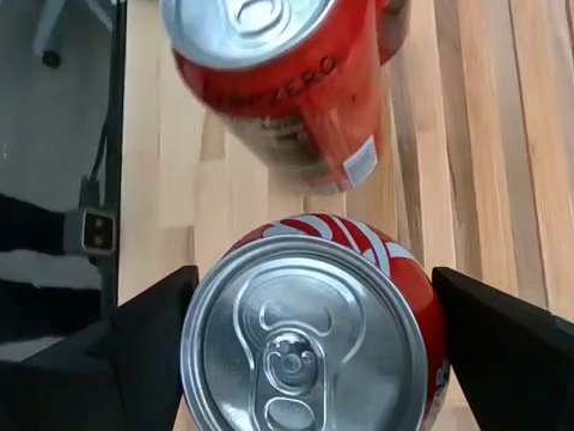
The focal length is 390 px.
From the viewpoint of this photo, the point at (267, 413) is seventy-eight millimetres away.
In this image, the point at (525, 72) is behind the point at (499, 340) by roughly one hundred twenty-six millimetres.
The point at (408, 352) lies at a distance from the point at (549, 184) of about one hundred sixty-two millimetres.
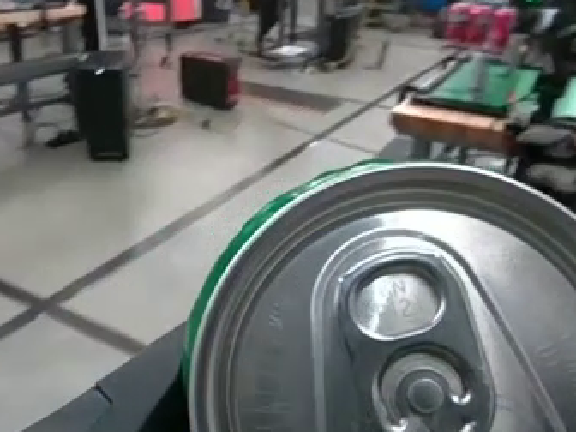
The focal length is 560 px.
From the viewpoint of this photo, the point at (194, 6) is five thousand seven hundred seventy millimetres away.
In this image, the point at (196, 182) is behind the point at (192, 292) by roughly nine hundred sixty-three millimetres.
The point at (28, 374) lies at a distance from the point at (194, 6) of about four thousand eight hundred eighteen millimetres.
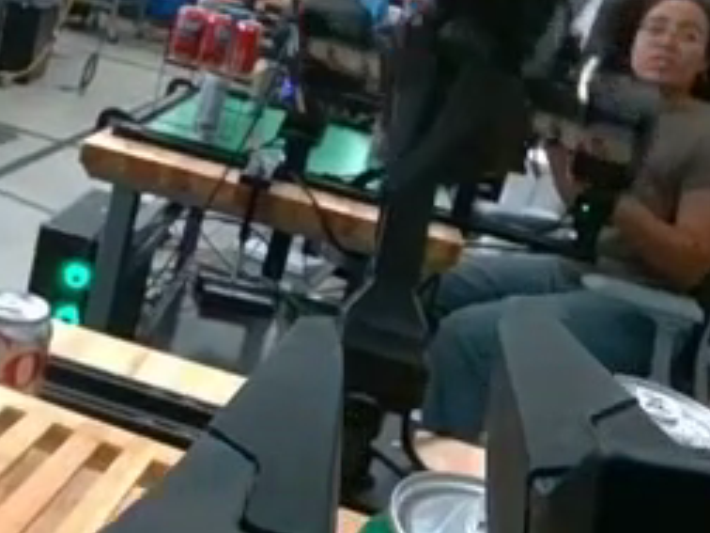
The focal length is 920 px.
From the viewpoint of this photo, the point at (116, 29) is five thousand nine hundred two millimetres away.
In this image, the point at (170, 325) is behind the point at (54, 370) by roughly one thousand eight hundred eighty-nine millimetres.
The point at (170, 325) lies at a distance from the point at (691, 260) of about one thousand four hundred seventy-two millimetres.
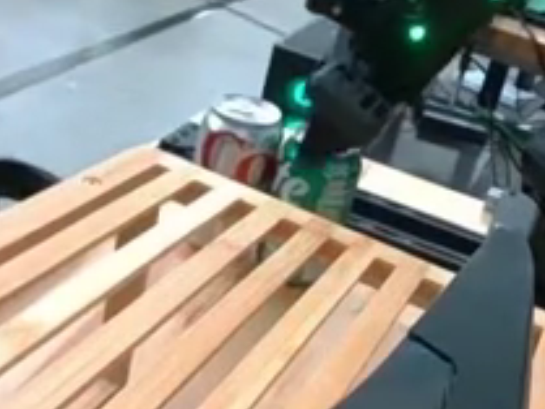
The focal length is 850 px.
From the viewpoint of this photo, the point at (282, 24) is four thousand fifty-nine millimetres away.
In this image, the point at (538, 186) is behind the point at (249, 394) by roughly three hundred fifty-eight millimetres.
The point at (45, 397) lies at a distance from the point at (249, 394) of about seventy-one millimetres.
